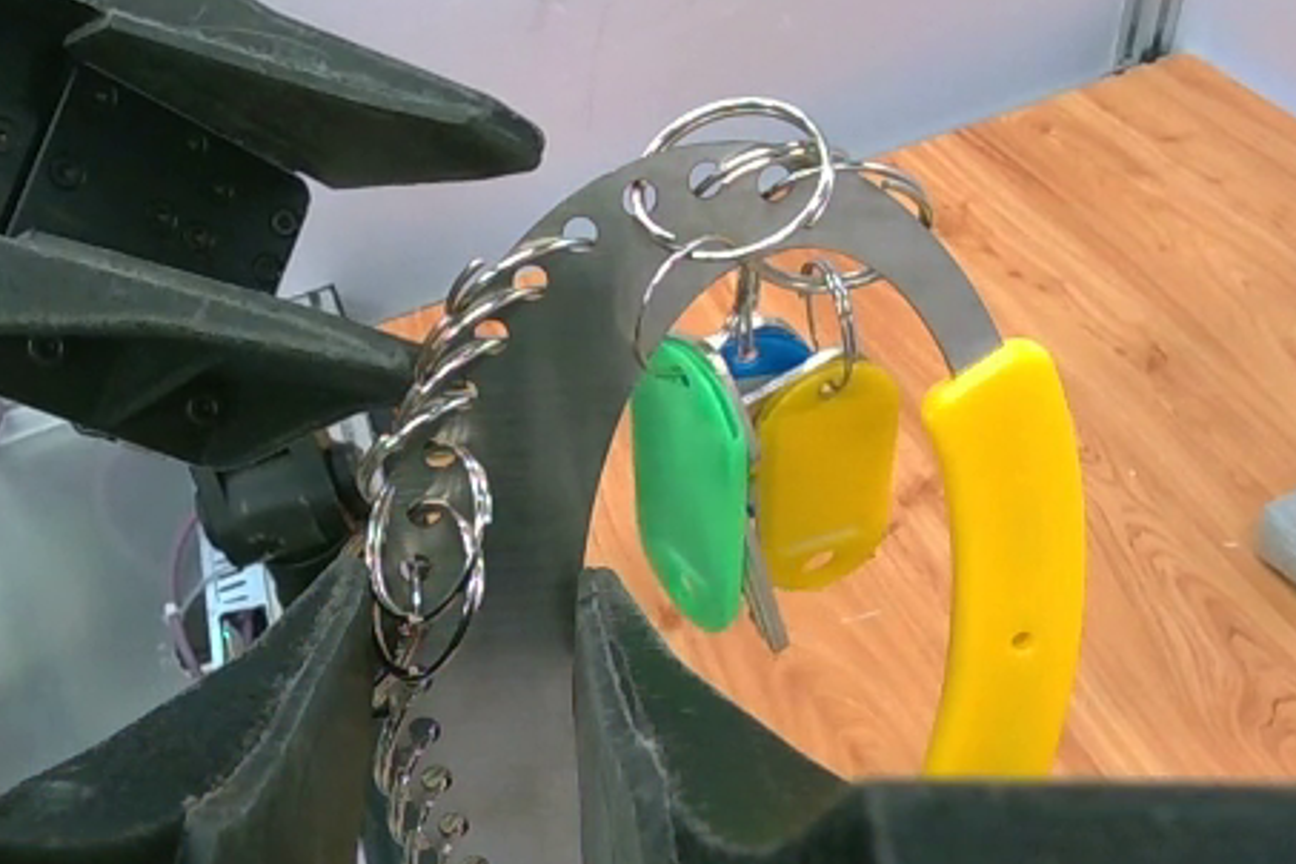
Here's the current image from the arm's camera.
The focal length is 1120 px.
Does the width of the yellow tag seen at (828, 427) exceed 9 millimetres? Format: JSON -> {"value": true}
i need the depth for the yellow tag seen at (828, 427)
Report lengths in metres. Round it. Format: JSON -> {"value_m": 0.15}
